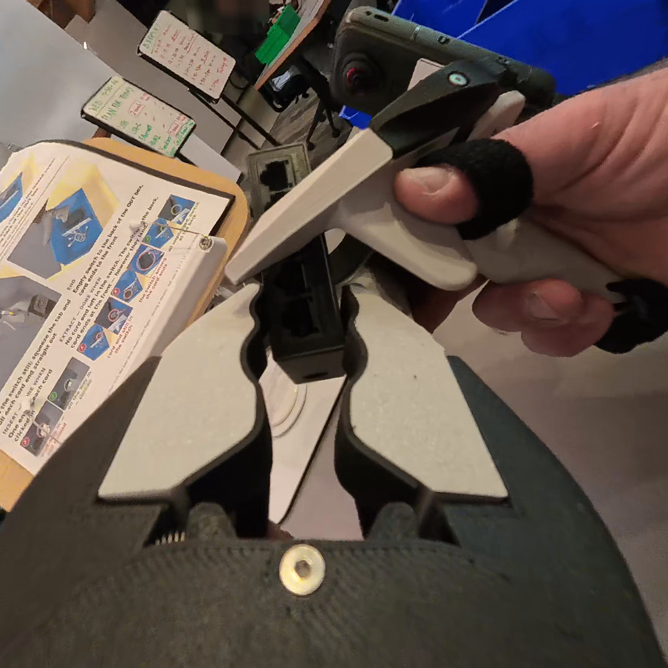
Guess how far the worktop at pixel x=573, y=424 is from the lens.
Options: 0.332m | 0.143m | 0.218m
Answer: 0.218m
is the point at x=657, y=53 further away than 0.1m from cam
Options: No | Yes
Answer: Yes
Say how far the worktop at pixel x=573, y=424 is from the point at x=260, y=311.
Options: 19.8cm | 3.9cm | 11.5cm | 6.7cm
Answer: 19.8cm
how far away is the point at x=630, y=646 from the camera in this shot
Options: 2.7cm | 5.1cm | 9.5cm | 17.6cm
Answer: 5.1cm
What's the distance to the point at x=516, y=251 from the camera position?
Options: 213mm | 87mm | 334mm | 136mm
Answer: 136mm
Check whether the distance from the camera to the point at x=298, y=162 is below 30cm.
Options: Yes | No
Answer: Yes
